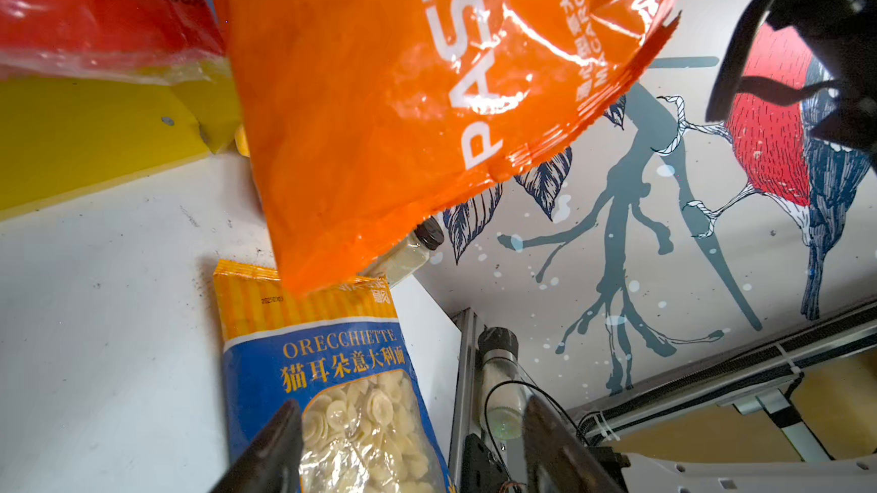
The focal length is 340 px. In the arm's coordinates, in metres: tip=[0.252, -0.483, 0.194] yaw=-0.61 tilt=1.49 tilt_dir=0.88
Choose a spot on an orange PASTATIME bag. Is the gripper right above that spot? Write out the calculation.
Orange PASTATIME bag: pixel (430, 47)
Spot straight below the gripper: below the picture
Gap right in the picture ≈ -0.052 m
Gap up in the picture ≈ 0.048 m
Picture right, in the arm's axes = (cos(yaw), sin(yaw)) = (cos(-0.61), sin(-0.61)) = (0.820, -0.573)
Picture up, in the arm's axes = (-sin(yaw), cos(yaw)) = (0.573, 0.820)
Move = gap right × picture right + gap up × picture up = -0.052 × (0.820, -0.573) + 0.048 × (0.573, 0.820) = (-0.015, 0.069) m
Target = tip + move = (0.252, -0.483) + (-0.015, 0.069) = (0.237, -0.414) m
Length of the move = √((-0.015)² + 0.069²) = 0.071 m
Lined up (within 0.02 m)? 0.071 ≥ 0.02, so no
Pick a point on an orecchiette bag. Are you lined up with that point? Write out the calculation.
Orecchiette bag: pixel (316, 348)
Spot straight below the gripper: below the picture
Gap right in the picture ≈ 0.043 m
Gap up in the picture ≈ 0.113 m
Picture right, in the arm's axes = (cos(yaw), sin(yaw)) = (cos(-0.61), sin(-0.61)) = (0.820, -0.573)
Picture up, in the arm's axes = (-sin(yaw), cos(yaw)) = (0.573, 0.820)
Move = gap right × picture right + gap up × picture up = 0.043 × (0.820, -0.573) + 0.113 × (0.573, 0.820) = (0.100, 0.068) m
Target = tip + move = (0.252, -0.483) + (0.100, 0.068) = (0.352, -0.415) m
Length of the move = √(0.100² + 0.068²) = 0.121 m
Lined up (within 0.02 m)? 0.121 ≥ 0.02, so no
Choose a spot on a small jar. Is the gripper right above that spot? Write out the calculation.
Small jar: pixel (407, 256)
Spot straight below the gripper: below the picture
Gap right in the picture ≈ 0.110 m
Gap up in the picture ≈ 0.246 m
Picture right, in the arm's axes = (cos(yaw), sin(yaw)) = (cos(-0.61), sin(-0.61)) = (0.820, -0.573)
Picture up, in the arm's axes = (-sin(yaw), cos(yaw)) = (0.573, 0.820)
Move = gap right × picture right + gap up × picture up = 0.110 × (0.820, -0.573) + 0.246 × (0.573, 0.820) = (0.231, 0.139) m
Target = tip + move = (0.252, -0.483) + (0.231, 0.139) = (0.483, -0.344) m
Length of the move = √(0.231² + 0.139²) = 0.270 m
Lined up (within 0.02 m)? 0.270 ≥ 0.02, so no
